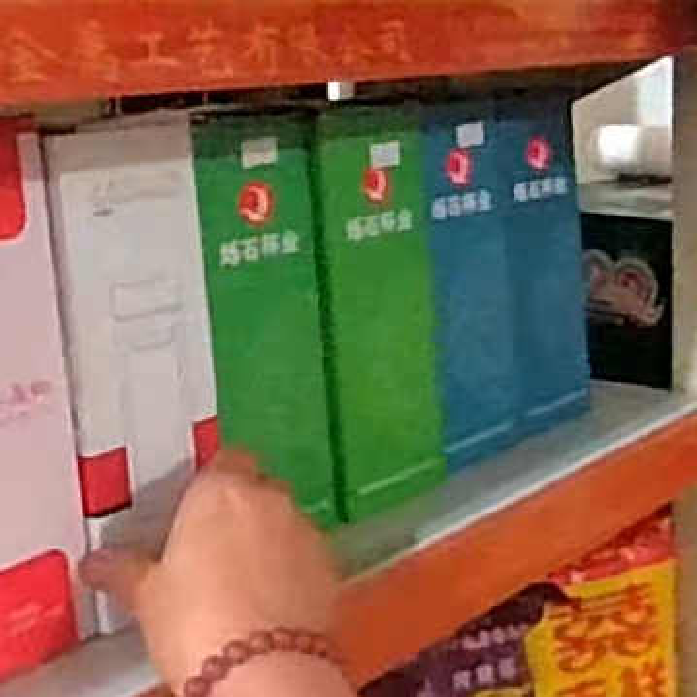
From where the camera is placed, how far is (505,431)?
0.720m

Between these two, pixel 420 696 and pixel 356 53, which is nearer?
pixel 356 53

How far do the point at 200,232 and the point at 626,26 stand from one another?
264 mm

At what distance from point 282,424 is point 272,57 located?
8.56 inches

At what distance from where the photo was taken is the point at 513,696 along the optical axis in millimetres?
739

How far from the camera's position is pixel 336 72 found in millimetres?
456

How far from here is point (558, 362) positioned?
75.1cm

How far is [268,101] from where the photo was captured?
1.867 feet

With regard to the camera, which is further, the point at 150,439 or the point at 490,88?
the point at 490,88

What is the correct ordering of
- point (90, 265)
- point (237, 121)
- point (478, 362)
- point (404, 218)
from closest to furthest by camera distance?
point (90, 265) < point (237, 121) < point (404, 218) < point (478, 362)

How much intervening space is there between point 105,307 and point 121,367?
0.027 metres

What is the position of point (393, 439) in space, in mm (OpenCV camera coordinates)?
(24, 48, 649)

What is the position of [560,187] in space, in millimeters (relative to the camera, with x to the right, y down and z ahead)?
(133, -101, 743)

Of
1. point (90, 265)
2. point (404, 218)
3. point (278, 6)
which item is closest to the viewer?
point (278, 6)

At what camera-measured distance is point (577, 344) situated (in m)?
0.761

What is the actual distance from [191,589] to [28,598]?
98mm

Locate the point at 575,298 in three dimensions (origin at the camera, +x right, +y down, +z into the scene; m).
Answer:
(0.144, -0.032, 0.757)

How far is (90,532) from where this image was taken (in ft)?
1.700

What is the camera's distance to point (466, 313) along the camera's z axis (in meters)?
0.693

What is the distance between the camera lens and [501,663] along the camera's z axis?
2.418ft

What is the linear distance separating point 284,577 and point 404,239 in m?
0.245

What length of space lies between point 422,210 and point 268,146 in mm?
112

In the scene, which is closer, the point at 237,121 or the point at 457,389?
the point at 237,121
